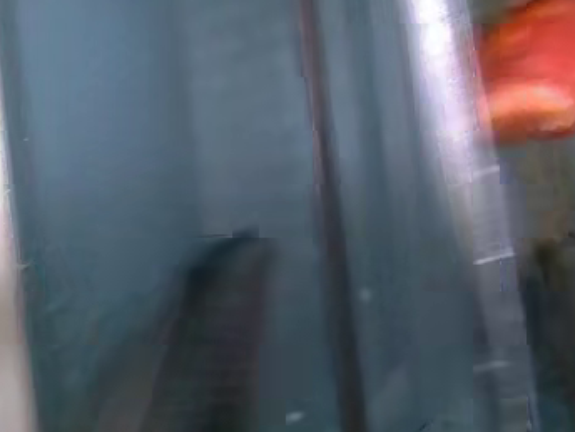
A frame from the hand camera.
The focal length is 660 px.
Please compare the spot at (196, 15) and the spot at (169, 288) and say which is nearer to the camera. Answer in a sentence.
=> The spot at (169, 288) is closest.
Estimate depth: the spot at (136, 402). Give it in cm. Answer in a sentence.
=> It's about 6.7 centimeters away.
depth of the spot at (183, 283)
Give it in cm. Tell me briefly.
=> Somewhere near 8.0 centimeters.
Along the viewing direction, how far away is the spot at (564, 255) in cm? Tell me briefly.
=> 9.2 centimeters.
